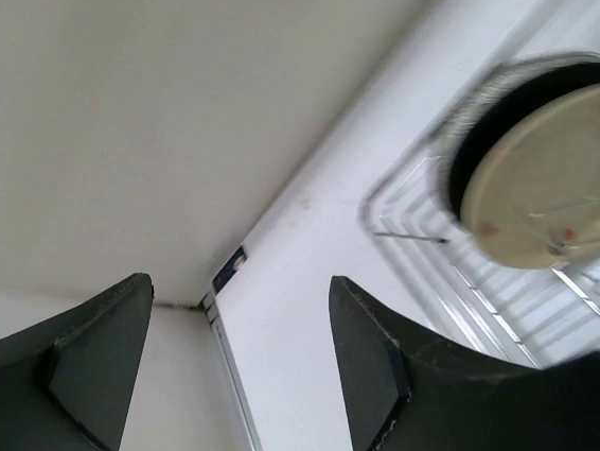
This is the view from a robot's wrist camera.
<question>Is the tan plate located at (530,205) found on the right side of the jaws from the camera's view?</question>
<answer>yep</answer>
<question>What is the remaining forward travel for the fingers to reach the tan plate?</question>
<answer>5.6 inches</answer>
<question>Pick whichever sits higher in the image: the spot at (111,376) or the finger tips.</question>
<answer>the finger tips</answer>
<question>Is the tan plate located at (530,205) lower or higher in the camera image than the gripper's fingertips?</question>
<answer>higher</answer>
